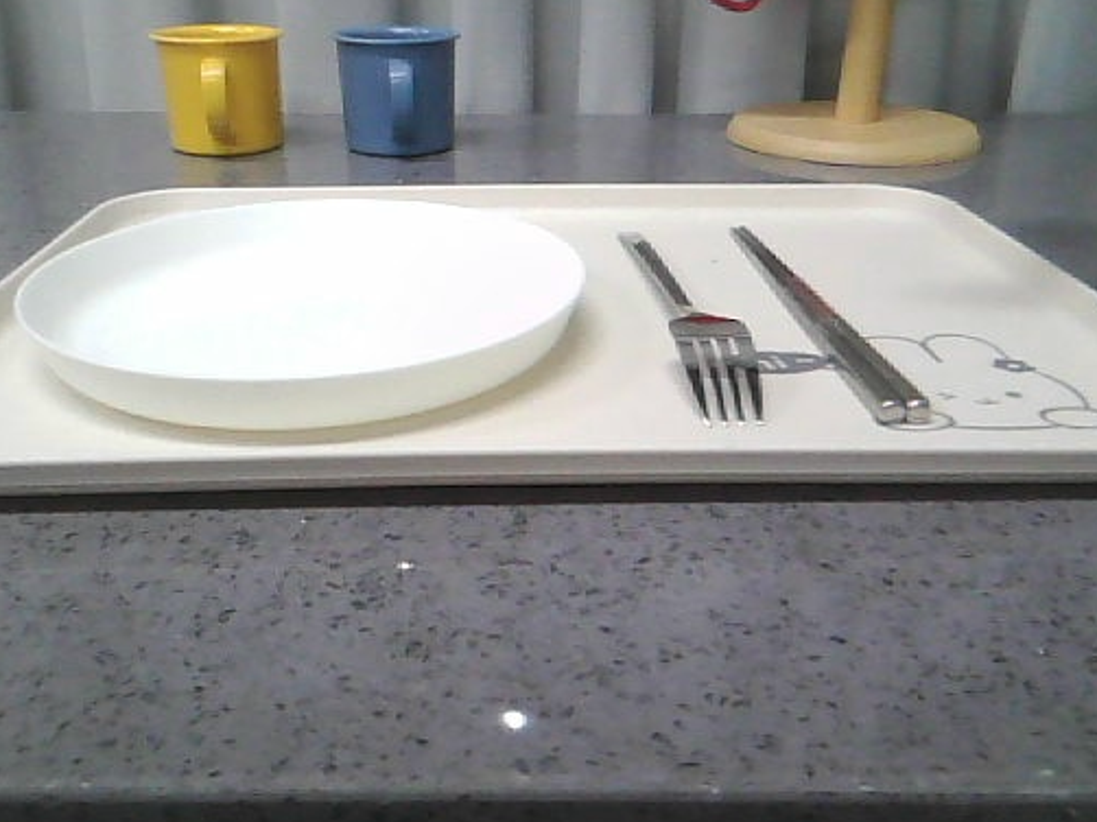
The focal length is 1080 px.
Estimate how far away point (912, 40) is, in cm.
75.6
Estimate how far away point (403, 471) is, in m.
0.261
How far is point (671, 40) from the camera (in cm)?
81.6
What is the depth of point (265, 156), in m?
0.643
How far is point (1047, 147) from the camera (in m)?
0.779
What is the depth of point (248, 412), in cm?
28.3
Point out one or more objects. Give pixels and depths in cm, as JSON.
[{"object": "white round plate", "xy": [119, 311], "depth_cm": 38.4}, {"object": "wooden mug tree stand", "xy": [855, 130], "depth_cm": 66.2}, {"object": "blue enamel mug", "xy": [398, 79], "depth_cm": 60.3}, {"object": "yellow enamel mug", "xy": [221, 81], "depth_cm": 60.6}, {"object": "cream rabbit serving tray", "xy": [997, 320], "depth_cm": 38.4}]
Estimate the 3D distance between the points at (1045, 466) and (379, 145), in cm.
45.6
